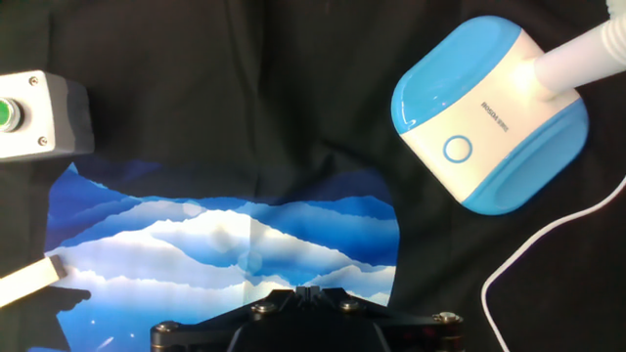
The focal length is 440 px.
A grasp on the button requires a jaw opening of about 26 millimeters.
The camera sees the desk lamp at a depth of 418 millimeters.
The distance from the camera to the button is 422 millimeters.
